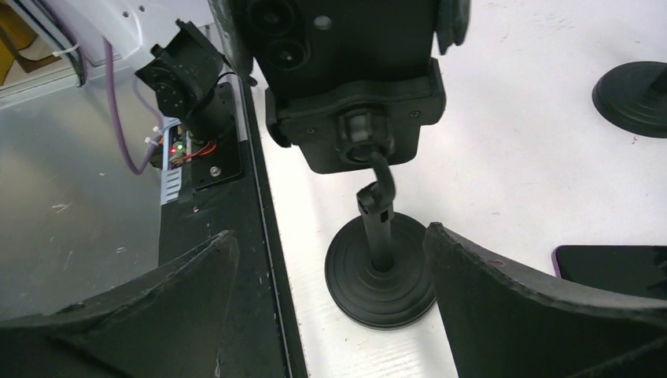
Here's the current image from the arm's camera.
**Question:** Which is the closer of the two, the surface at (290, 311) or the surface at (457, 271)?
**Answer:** Should be the surface at (457, 271).

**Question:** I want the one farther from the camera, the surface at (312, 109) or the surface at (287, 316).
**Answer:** The surface at (287, 316), it's more distant.

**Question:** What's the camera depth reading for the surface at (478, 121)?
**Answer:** Roughly 16.8 inches from the viewpoint.

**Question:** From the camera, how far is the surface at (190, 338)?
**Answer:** It's roughly 3.9 inches from the lens.

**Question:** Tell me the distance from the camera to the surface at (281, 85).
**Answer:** It's roughly 5.9 inches from the lens.

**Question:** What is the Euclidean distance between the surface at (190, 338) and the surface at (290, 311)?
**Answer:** 9.7 inches or so.

